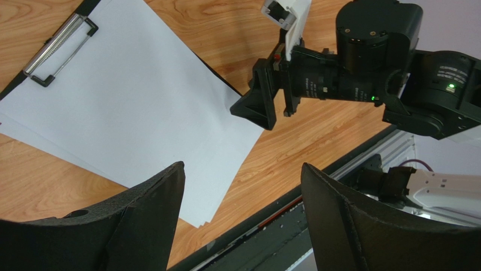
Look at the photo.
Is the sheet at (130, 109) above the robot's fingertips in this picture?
yes
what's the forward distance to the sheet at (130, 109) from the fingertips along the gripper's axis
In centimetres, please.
roughly 15.9 cm
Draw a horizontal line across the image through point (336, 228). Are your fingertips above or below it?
above
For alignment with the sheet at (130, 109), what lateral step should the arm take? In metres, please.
0.155 m left
